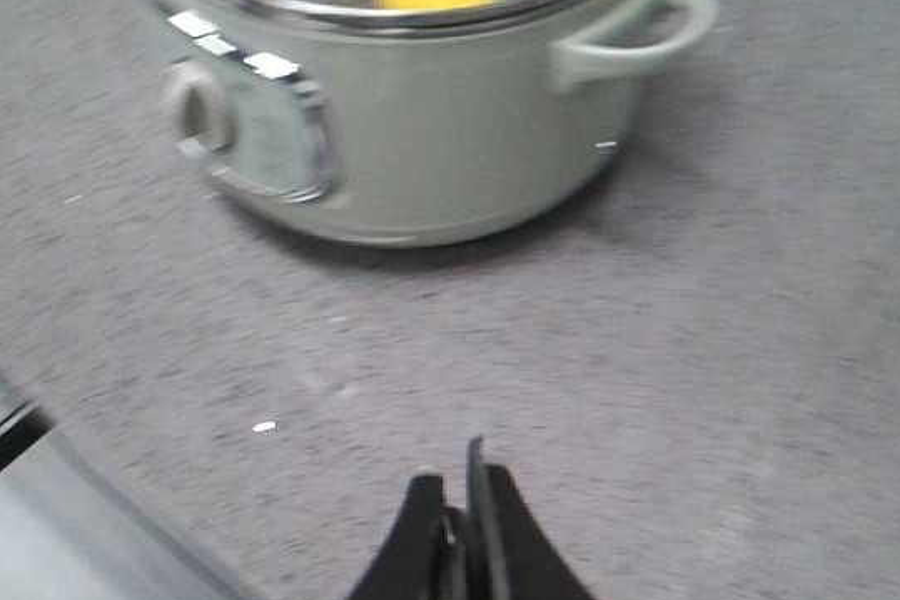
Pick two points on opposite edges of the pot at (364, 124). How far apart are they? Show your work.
Physical span ≈ 21.4 cm
Edge pixels: (166, 87), (640, 87)
Span in the image = 640 - 166 = 474 px
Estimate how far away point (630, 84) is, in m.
0.38
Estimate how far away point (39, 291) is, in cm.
40.4
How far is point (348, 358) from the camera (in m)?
0.38
